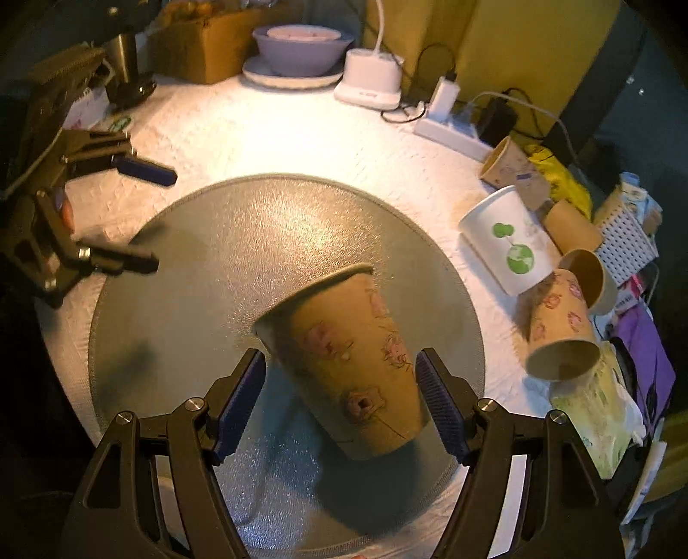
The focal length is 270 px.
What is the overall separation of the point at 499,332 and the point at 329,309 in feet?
0.551

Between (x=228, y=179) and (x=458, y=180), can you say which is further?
(x=458, y=180)

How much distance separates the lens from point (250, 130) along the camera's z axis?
0.871 ft

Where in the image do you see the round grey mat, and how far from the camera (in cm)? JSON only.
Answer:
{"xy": [192, 310], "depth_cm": 16.5}

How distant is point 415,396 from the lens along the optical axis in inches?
4.26

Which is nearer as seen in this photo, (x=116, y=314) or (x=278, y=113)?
(x=116, y=314)

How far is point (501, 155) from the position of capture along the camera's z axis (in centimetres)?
23.8

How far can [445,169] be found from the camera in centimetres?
28.7

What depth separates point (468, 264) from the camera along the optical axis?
8.73 inches

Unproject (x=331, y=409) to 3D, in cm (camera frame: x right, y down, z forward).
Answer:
(-0.4, 5.4, 10.4)

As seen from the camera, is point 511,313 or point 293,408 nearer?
point 293,408

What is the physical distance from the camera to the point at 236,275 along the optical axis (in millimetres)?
182

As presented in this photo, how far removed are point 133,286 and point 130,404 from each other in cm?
9.2

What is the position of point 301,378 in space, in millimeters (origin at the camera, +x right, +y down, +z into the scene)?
(-17, 41, 107)

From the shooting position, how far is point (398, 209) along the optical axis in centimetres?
23.8

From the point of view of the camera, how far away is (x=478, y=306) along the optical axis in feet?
0.660

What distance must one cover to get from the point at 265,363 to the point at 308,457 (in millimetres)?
74

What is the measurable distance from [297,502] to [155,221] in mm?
247
